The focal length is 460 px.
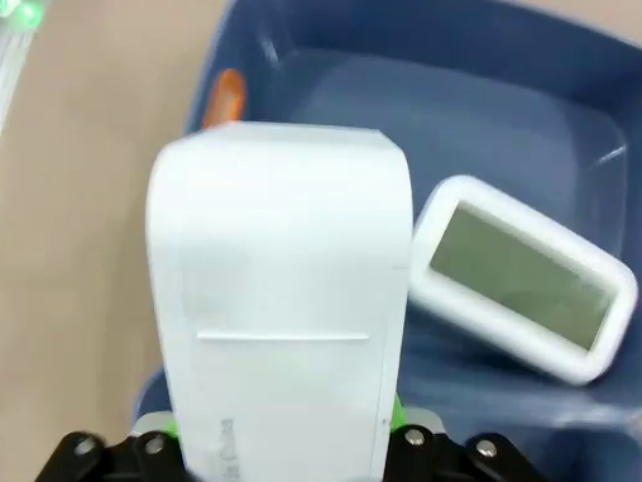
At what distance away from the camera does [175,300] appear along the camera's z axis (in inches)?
3.05

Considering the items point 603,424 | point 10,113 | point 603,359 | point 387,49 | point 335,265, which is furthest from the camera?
point 10,113

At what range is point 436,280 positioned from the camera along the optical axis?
0.761ft

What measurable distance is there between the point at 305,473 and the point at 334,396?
0.023 metres

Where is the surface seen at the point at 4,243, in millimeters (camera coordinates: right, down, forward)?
(-269, -1, 324)

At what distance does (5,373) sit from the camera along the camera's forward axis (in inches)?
12.33

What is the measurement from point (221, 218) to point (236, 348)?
24 millimetres

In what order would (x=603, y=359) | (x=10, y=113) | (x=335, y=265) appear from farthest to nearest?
(x=10, y=113), (x=603, y=359), (x=335, y=265)

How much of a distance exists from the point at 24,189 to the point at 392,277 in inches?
14.35

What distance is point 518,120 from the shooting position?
287mm

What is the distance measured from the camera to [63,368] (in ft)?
1.010

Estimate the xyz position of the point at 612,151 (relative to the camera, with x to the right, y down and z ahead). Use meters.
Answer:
(0.208, -0.067, 0.278)

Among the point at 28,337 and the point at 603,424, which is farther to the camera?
the point at 28,337

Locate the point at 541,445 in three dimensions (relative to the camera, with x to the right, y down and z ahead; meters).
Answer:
(0.147, 0.135, 0.259)

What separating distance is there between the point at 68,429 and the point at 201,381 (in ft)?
1.010

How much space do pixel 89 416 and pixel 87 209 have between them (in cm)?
15.9

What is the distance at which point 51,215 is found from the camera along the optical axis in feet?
1.055

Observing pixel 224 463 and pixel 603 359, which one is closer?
pixel 224 463

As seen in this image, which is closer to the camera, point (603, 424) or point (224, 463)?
point (224, 463)

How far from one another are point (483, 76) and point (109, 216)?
285 mm

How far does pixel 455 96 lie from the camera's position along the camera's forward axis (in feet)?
0.963

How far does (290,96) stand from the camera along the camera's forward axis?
305 mm

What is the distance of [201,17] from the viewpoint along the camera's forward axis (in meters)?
0.326
